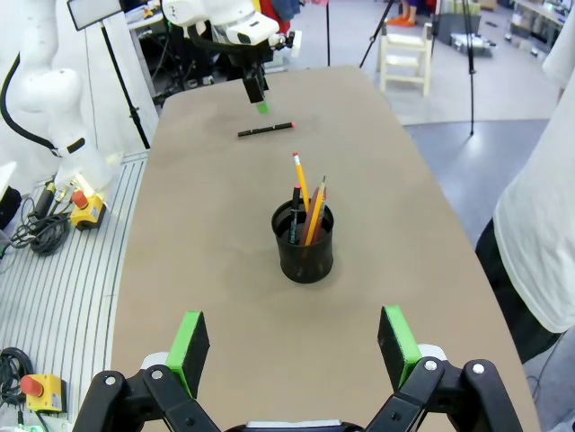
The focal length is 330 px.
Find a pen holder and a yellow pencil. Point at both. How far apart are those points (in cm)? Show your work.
Pen holder: at (306, 265), depth ≈ 44.5 cm
Yellow pencil: at (306, 202), depth ≈ 44.2 cm
Gap in the image plane ≈ 8.6 cm
Depth gap = 44.5 − 44.2 = 0.3 cm
Straight-line distance = √(gap in the image plane² + depth gap²) = √(8.6² + 0.3²) = 8.6 cm
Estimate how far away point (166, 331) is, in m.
0.451
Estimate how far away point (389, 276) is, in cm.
47.3
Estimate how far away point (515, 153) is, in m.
1.979
